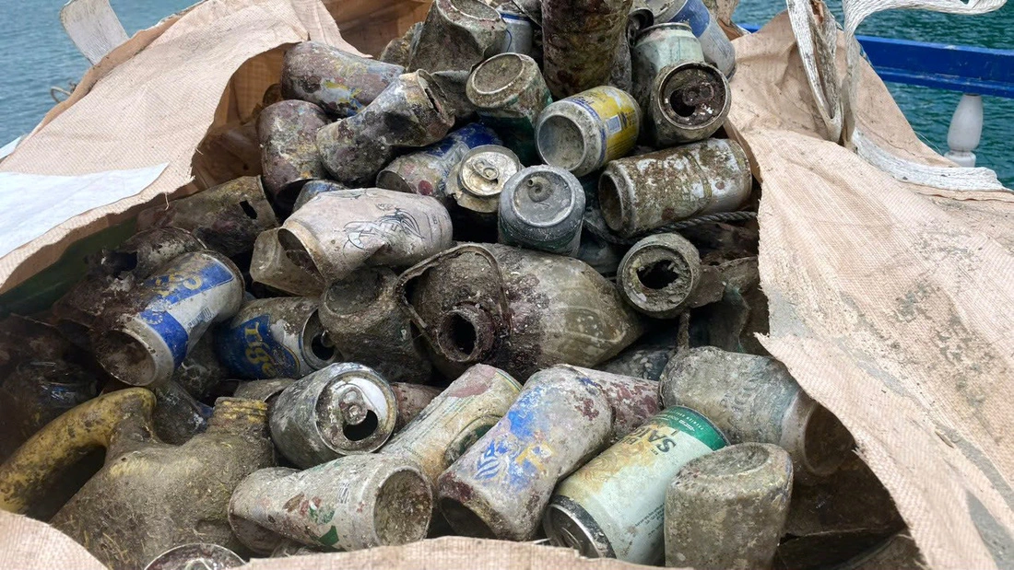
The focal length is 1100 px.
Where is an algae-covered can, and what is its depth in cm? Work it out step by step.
Position in the image: (629, 488)
Edges: (558, 545), (703, 417)
Size in pixels = √((703 − 558)² + (545 − 417)²) = 193 px
True size ≈ 11.7 cm
Distance = focal length × true size ÷ size in pixels = 1100 × 11.7 ÷ 193 = 66.7 cm
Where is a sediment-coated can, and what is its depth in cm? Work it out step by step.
Position in the image: (333, 506)
Edges: (229, 511), (432, 499)
Size in pixels = √((432 − 229)² + (511 − 499)²) = 203 px
True size ≈ 12.3 cm
Distance = focal length × true size ÷ size in pixels = 1100 × 12.3 ÷ 203 = 66.7 cm
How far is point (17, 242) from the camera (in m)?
0.72
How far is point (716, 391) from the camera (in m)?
0.72
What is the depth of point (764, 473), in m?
0.62
